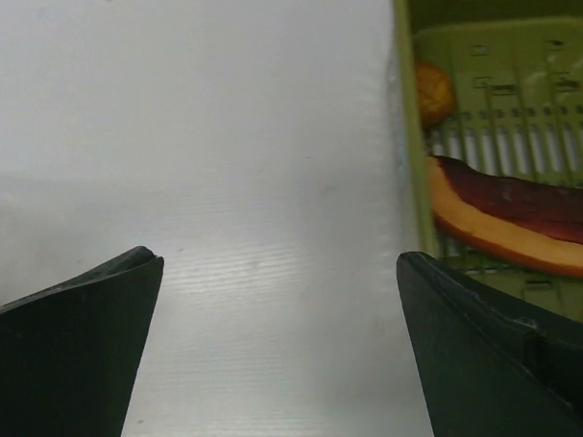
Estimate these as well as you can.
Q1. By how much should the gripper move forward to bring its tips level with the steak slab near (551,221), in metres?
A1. 0.132 metres forward.

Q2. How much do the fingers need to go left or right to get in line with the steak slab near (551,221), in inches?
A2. 9.0 inches right, approximately.

